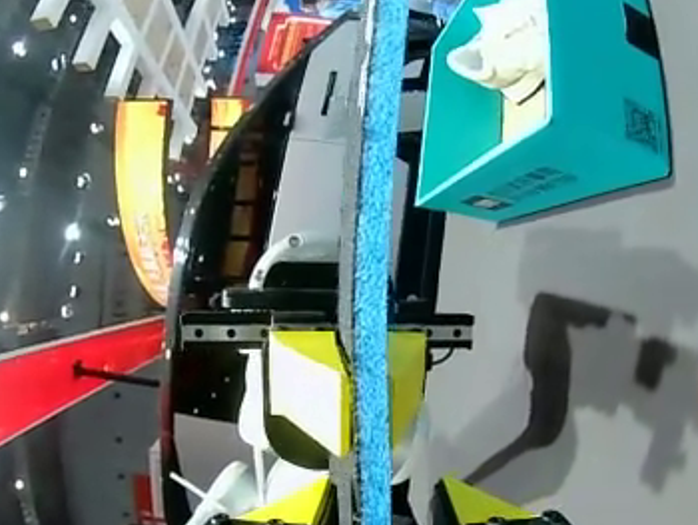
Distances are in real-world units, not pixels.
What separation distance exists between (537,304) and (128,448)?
22.745 feet

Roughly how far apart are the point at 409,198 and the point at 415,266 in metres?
0.432

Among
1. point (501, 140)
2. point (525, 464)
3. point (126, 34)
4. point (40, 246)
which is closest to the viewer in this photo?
point (525, 464)

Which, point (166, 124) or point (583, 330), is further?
point (166, 124)

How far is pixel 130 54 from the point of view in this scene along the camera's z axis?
5650mm

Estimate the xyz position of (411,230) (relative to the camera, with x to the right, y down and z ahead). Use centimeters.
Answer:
(39.0, -20.5, 263.9)

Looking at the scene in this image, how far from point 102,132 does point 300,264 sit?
701.6cm

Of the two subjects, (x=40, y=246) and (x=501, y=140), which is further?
(x=40, y=246)

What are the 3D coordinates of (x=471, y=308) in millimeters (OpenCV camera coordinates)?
(213, 77, 714)

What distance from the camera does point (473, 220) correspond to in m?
0.760

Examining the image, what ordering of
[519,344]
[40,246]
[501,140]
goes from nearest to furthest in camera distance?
[519,344] < [501,140] < [40,246]

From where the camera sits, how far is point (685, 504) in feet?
0.678

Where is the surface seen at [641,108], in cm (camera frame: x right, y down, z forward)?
(24.7, -14.7, 28.9)

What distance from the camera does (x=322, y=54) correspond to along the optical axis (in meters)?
2.632

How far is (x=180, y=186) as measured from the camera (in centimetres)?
604.8

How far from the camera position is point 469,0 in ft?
1.650

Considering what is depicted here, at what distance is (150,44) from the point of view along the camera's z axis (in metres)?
6.004

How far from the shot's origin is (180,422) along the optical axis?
2.487m

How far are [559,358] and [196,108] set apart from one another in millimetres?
6984

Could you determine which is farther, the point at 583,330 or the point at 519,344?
the point at 519,344

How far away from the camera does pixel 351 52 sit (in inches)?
104.13

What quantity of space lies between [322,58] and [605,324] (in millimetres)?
2720

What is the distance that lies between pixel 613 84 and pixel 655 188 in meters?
0.105
